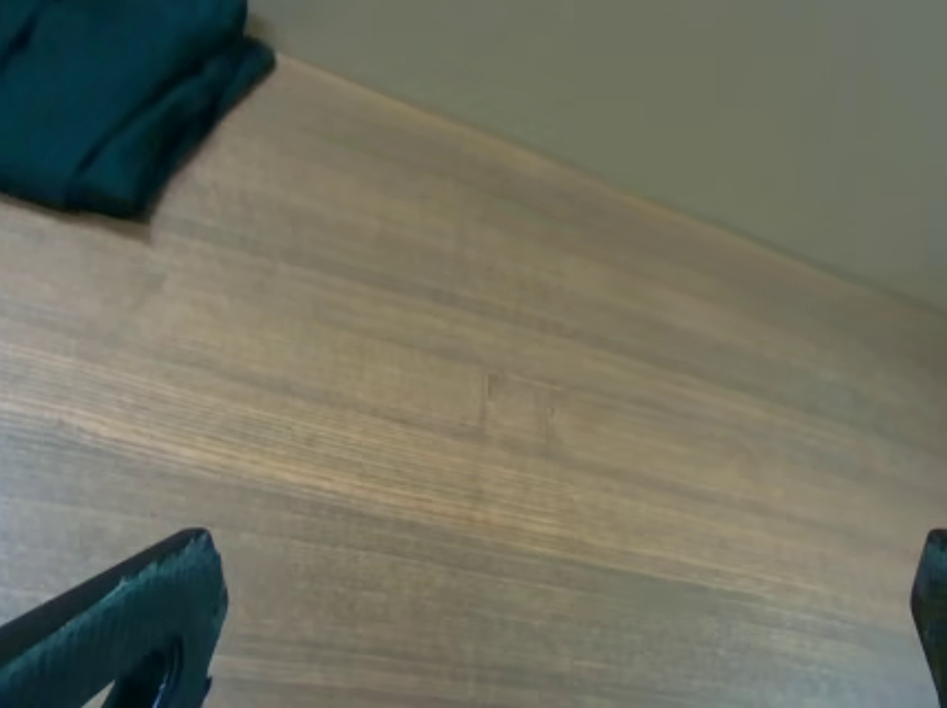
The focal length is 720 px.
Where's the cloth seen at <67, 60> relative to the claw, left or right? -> Left.
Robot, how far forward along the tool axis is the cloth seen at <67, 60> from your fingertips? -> 32.6 cm.
